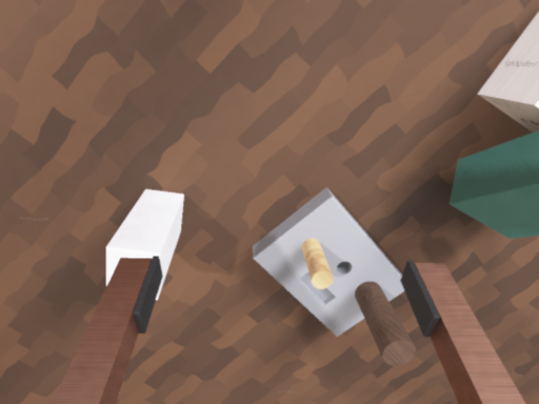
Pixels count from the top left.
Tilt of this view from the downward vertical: 24°
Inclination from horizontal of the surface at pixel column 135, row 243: 90°
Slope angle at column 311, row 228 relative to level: 0°
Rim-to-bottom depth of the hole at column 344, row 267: 8 millimetres
